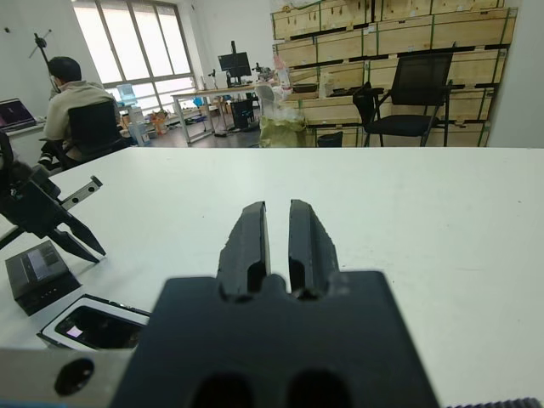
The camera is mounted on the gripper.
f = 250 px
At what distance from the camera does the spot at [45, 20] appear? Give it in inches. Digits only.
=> 110.5
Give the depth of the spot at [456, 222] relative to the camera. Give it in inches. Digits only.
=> 12.0
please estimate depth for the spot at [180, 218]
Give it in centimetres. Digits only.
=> 40.2
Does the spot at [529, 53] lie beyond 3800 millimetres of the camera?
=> No
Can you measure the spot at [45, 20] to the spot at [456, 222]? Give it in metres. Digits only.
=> 4.556
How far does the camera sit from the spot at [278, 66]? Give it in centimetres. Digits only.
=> 272.7
